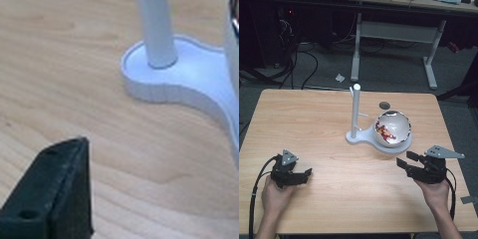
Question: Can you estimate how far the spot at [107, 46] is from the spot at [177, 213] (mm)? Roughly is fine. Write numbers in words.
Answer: one hundred seventy-seven millimetres

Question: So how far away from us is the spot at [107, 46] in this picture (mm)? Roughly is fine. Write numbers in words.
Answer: three hundred eighty millimetres

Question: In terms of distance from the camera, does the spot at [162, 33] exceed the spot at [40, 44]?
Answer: no

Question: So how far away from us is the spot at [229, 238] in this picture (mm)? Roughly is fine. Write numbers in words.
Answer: two hundred twenty-six millimetres

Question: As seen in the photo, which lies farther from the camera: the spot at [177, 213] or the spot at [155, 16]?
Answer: the spot at [155, 16]

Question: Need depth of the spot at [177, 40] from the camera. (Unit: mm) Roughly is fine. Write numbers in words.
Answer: three hundred forty-one millimetres

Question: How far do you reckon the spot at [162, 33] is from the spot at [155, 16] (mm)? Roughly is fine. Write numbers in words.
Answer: thirteen millimetres

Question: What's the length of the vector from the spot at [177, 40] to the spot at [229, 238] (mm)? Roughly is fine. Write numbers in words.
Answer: one hundred sixty-three millimetres

